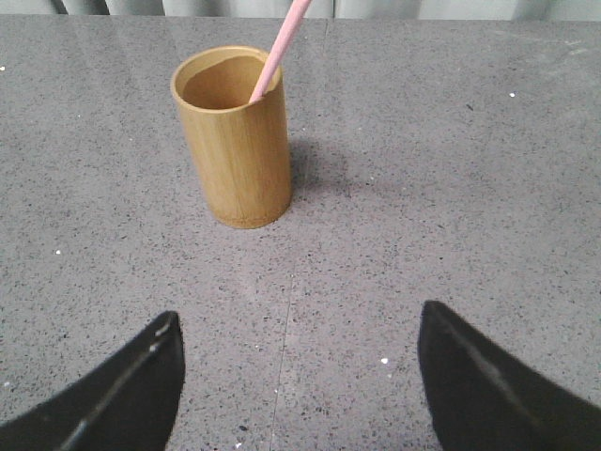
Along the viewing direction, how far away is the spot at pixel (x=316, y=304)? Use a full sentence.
The distance between the lens and the spot at pixel (x=316, y=304) is 356 millimetres.

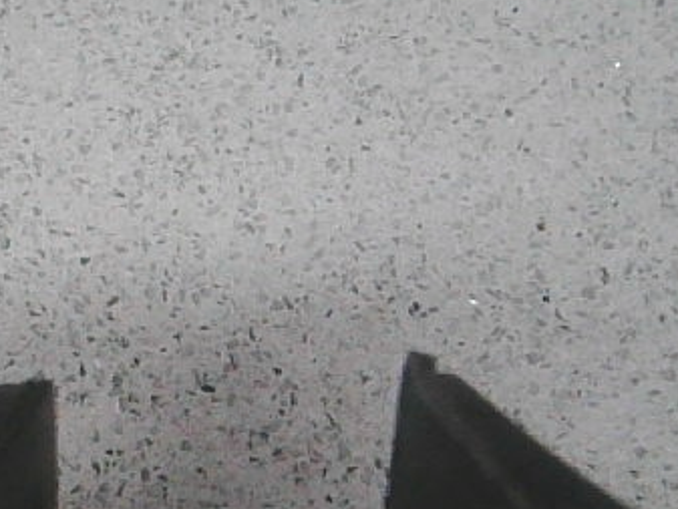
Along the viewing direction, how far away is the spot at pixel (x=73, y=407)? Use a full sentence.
The distance between the lens and the spot at pixel (x=73, y=407) is 240 millimetres.

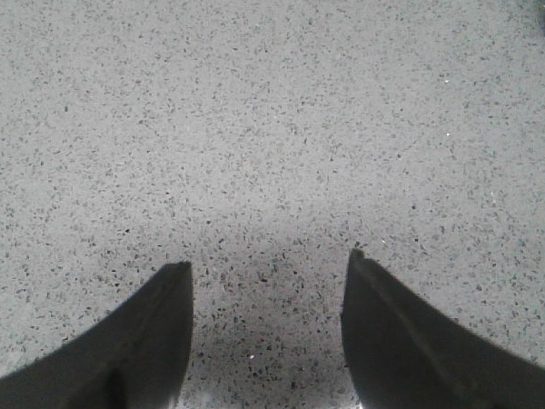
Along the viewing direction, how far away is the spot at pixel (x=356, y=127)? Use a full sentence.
The distance between the lens and the spot at pixel (x=356, y=127) is 278 millimetres.

